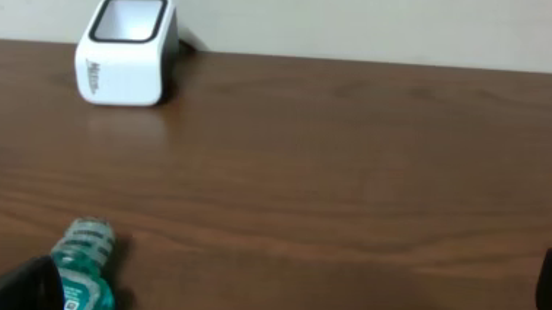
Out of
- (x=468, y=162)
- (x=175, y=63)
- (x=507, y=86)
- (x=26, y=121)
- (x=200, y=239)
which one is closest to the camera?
(x=200, y=239)

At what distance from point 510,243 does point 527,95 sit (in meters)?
0.254

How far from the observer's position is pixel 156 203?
14.58 inches

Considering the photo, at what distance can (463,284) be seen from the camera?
1.007 feet

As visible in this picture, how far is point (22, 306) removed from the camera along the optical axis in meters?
0.086

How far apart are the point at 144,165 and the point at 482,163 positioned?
0.970ft

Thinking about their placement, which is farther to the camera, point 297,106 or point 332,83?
point 332,83

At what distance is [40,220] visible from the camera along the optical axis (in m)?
0.353

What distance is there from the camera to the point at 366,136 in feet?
1.479

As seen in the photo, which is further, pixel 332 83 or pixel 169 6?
pixel 332 83

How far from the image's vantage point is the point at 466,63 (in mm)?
562

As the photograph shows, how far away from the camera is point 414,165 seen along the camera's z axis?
0.412m

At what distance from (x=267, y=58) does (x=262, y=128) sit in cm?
16.5

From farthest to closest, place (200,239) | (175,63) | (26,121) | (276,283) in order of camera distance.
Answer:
(175,63), (26,121), (200,239), (276,283)

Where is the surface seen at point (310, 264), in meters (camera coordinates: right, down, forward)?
(0.024, 0.073, 0.321)

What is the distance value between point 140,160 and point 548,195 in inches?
13.50

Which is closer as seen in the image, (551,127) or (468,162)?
(468,162)

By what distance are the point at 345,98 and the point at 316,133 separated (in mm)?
80

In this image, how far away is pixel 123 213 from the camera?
1.184ft

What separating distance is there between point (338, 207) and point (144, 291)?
0.153 metres

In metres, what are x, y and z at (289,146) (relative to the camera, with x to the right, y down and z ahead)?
(0.013, -0.009, 0.436)

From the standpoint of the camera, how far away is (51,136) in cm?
44.6

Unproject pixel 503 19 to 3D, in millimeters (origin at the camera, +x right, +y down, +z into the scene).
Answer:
(263, -156, 526)
